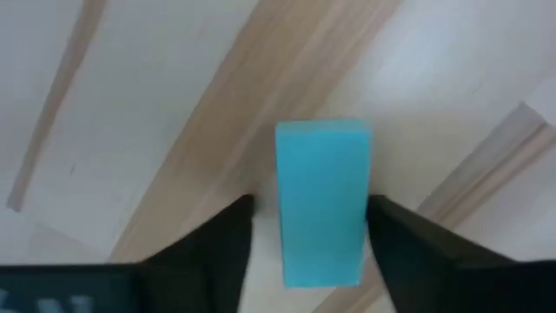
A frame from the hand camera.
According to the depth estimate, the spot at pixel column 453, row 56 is 7.8 centimetres from the camera.
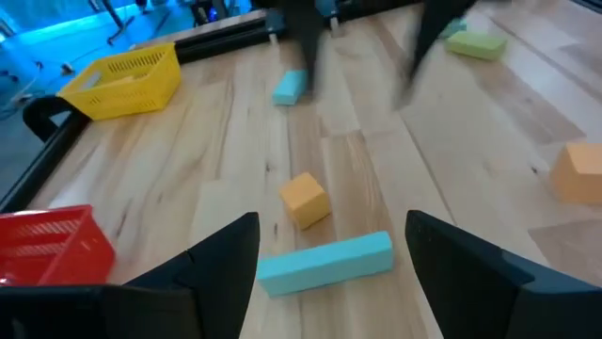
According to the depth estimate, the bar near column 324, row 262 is 20.0 centimetres from the camera.
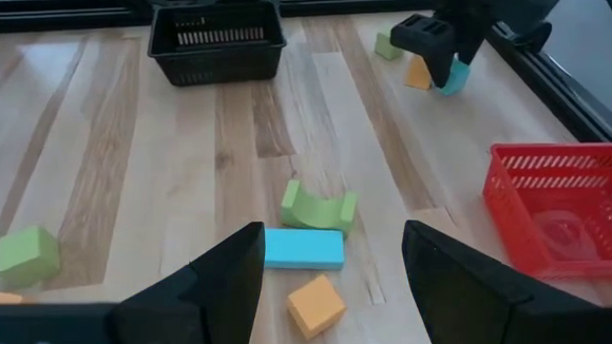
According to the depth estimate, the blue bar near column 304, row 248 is 26.8 centimetres from the camera.
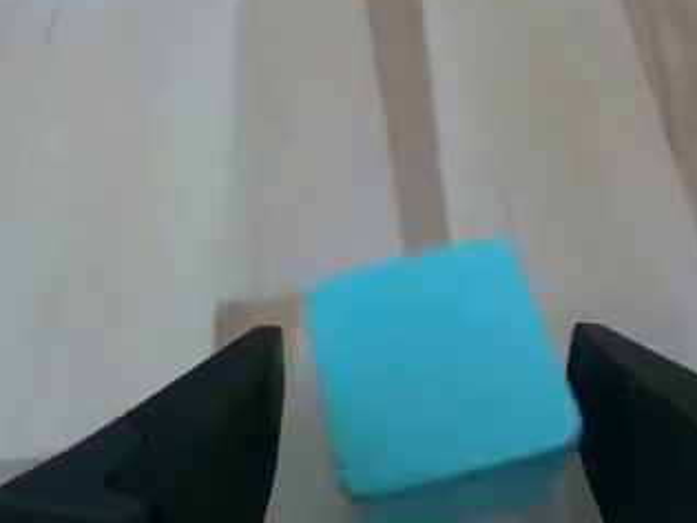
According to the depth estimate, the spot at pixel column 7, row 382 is 11.3 centimetres from the camera.
